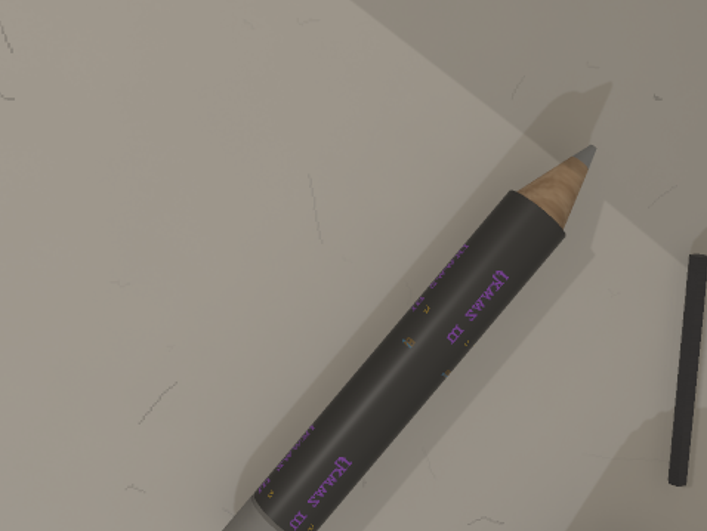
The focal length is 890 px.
Prompt: What's the depth to the marker seen at (404,370)?
Response: 7.8 inches

Prompt: From where this photo was taken, how far away is the spot at (469,453)?
Response: 8.9 inches

Prompt: What's the 3D distance the marker seen at (404,370) to the spot at (45,194)?
Response: 3.4 inches

